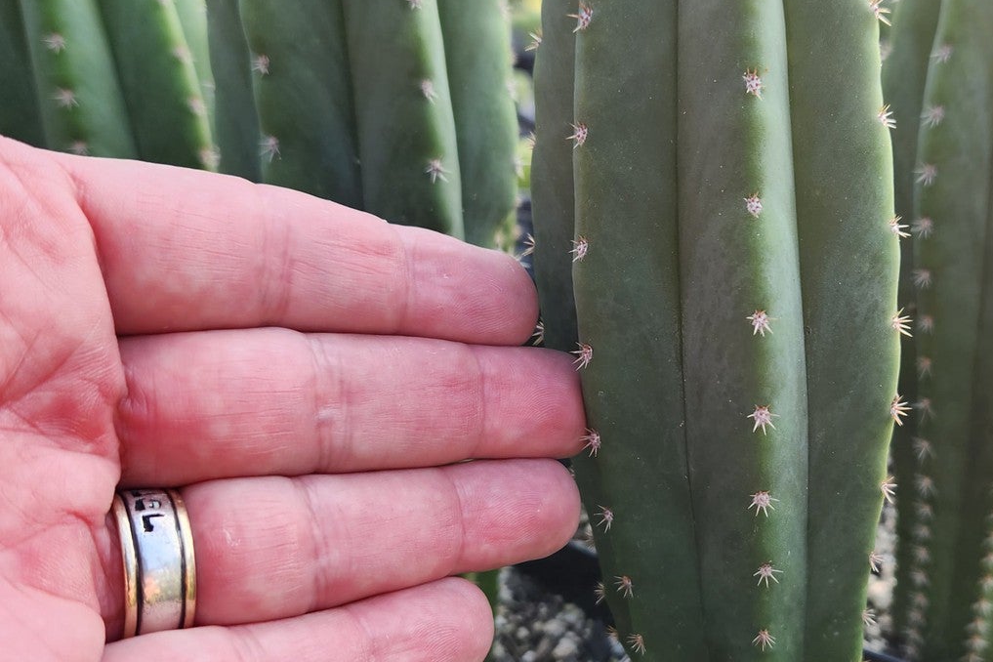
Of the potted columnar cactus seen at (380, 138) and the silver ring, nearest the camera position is the silver ring.
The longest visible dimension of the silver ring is 23 mm.
